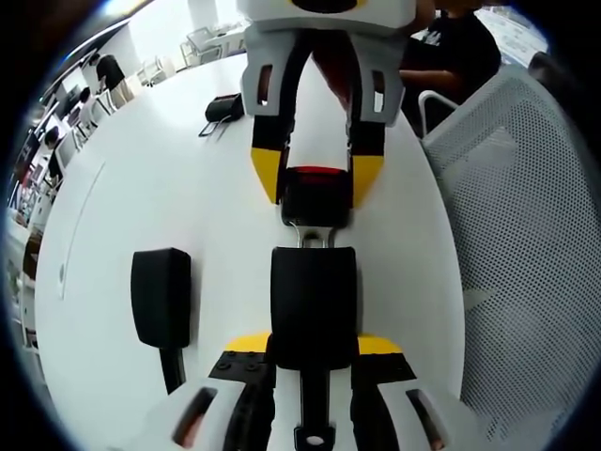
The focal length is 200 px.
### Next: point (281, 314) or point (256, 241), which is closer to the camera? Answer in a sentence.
When point (281, 314) and point (256, 241) are compared by distance to the camera, the closer is point (281, 314).

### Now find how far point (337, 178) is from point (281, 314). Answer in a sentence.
The estimated distance from point (337, 178) to point (281, 314) is 10 cm.

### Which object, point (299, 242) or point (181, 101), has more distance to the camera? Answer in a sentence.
In terms of distance to the camera, between point (299, 242) and point (181, 101) the larger belongs to point (181, 101).

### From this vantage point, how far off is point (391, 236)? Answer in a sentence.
As far as I can tell, point (391, 236) is 15 cm from the camera.

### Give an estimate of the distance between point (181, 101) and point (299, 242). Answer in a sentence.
distance from point (181, 101) to point (299, 242) is roughly 37 cm

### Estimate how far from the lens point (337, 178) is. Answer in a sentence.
The range from the camera to point (337, 178) is 14 cm.

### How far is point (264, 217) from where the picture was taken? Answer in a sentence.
Seen from the camera, point (264, 217) lies at a depth of 15 cm.

